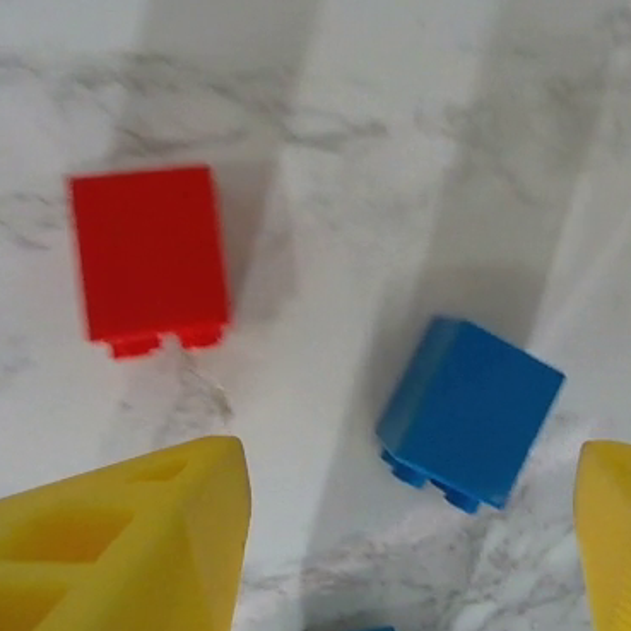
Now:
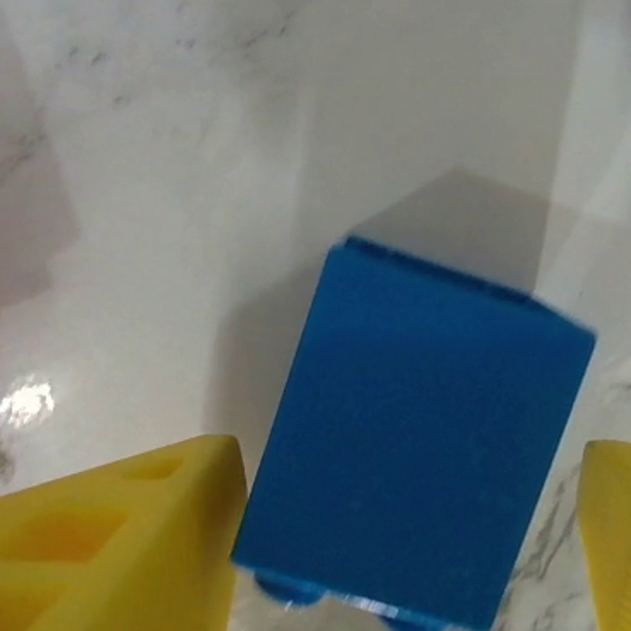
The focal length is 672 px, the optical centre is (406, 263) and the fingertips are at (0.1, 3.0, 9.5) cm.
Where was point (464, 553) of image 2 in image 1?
[493, 467]
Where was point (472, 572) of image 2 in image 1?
[492, 477]
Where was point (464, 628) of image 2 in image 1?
[490, 506]
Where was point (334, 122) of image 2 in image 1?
[438, 255]
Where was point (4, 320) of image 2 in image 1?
[246, 332]
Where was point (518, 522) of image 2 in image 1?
[514, 466]
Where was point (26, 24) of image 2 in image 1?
[294, 180]
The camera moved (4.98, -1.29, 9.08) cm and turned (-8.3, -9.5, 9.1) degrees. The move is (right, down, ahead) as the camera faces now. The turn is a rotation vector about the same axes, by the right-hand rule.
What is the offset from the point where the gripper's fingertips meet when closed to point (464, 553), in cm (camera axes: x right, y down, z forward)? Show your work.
Match in image 1: (493, 467)
Lens distortion: small
Without the rotation = (493, 467) rotated by (8.3, 9.5, -9.1) degrees = (629, 345)
Disparity in y = 345 − 553 = -208 px
Pixels from centre = 345 − 263 = 82 px
Depth = (focal length × move down − pixels from centre × move ahead) / disparity = (672 × (-1.29) − 82 × 9.08) / (-208) = (-866.88 − 744.56) / (-208) = -1611.44 / (-208) = 7.7 cm
Right of the camera = (x − centre x) × depth / focal length = (464 − 406) × 7.7 / 672 = 0.7 cm
Down from the camera = (y − centre y) × depth / focal length = (553 − 263) × 7.7 / 672 = 3.3 cm
Offset = (right, down, depth) − fingertips = (0.7, 3.3, 7.7) − (0.1, 3.0, 9.5) = (0.6, 0.3, -1.8) cm
Between the fingers? yes
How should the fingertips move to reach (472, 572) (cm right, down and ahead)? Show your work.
Match in image 1: (492, 477)
Lens distortion: small
Without the rotation = (492, 477) rotated by (8.3, 9.5, -9.1) degrees = (629, 355)
Disparity in y = 355 − 572 = -217 px
Pixels from centre = 355 − 263 = 92 px
Depth = (focal length × move down − pixels from centre × move ahead) / disparity = (672 × (-1.29) − 92 × 9.08) / (-217) = (-866.88 − 835.36) / (-217) = -1702.24 / (-217) = 7.8 cm
Right of the camera = (x − centre x) × depth / focal length = (472 − 406) × 7.8 / 672 = 0.8 cm
Down from the camera = (y − centre y) × depth / focal length = (572 − 263) × 7.8 / 672 = 3.6 cm
Offset = (right, down, depth) − fingertips = (0.8, 3.6, 7.8) − (0.1, 3.0, 9.5) = (0.7, 0.6, -1.7) cm
Between the fingers? yes
